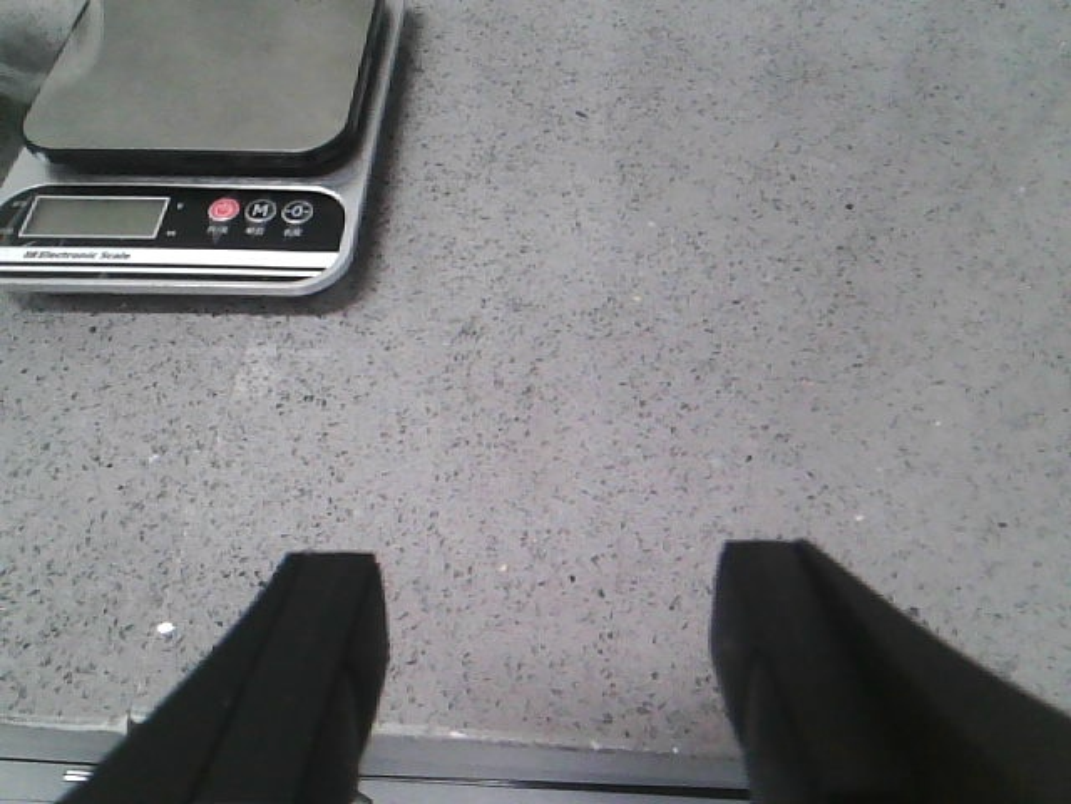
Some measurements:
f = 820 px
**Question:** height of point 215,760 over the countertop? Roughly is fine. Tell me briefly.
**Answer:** Relative to the countertop, the height of point 215,760 is 0.18 m.

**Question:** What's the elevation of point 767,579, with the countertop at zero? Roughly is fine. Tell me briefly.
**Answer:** Relative to the countertop, the height of point 767,579 is 0.16 m.

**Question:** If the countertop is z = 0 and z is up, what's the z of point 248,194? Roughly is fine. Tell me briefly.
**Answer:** Relative to the countertop, the height of point 248,194 is 0.02 m.

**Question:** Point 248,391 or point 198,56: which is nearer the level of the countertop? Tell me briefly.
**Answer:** Of point 248,391 and point 198,56, point 248,391 is lower.

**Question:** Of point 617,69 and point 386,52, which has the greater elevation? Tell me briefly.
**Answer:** The one that's higher is point 386,52.

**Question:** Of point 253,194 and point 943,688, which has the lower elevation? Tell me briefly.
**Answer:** The one that's lower is point 253,194.

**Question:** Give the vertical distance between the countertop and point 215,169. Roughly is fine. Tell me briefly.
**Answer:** Relative to the countertop, the height of point 215,169 is 0.03 m.

